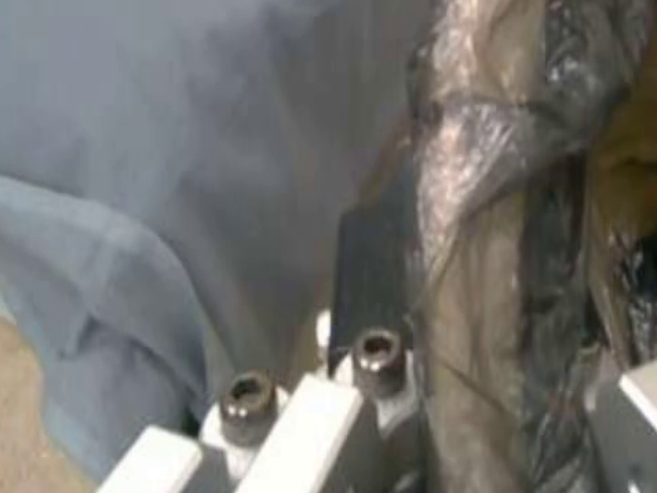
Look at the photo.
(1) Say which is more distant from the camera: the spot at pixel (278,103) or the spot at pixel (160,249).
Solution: The spot at pixel (278,103)
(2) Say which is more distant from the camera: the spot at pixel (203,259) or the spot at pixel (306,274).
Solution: The spot at pixel (306,274)
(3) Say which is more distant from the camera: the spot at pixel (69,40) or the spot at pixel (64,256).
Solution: The spot at pixel (69,40)
